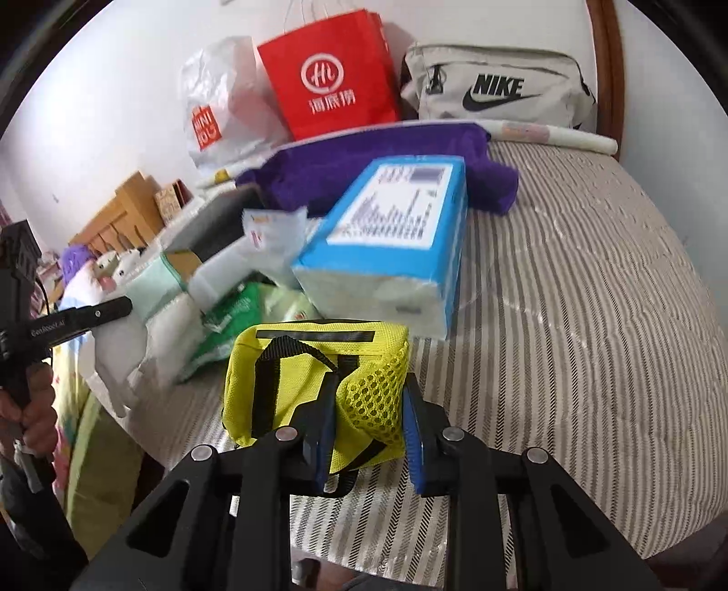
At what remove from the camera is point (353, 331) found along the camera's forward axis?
12.3 centimetres

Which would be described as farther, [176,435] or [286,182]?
[286,182]

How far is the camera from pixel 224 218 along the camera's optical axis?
0.812 ft

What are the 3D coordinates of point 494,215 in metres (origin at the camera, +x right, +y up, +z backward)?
(0.121, 0.090, -0.242)

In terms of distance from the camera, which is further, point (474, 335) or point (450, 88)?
point (450, 88)

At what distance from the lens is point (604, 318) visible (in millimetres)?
149

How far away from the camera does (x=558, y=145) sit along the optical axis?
1.081ft

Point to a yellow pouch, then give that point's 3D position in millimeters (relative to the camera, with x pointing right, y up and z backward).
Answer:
[291, 378], at (-37, -33, -127)

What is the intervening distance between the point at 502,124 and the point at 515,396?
41.8 centimetres

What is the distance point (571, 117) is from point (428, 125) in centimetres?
27.7

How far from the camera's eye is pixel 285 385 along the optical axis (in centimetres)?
12.7

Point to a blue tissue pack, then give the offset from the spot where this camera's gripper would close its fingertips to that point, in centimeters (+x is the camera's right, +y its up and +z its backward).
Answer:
[391,237], offset (1.1, 7.7, -2.5)

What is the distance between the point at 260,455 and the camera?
0.07 m

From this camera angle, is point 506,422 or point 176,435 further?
point 176,435

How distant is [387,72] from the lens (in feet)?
1.26

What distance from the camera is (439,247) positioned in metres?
0.14

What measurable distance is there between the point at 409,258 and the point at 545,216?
193mm

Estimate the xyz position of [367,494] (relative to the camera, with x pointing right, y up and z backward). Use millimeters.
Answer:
(-1, -99, -126)

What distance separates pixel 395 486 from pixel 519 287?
15.7 centimetres
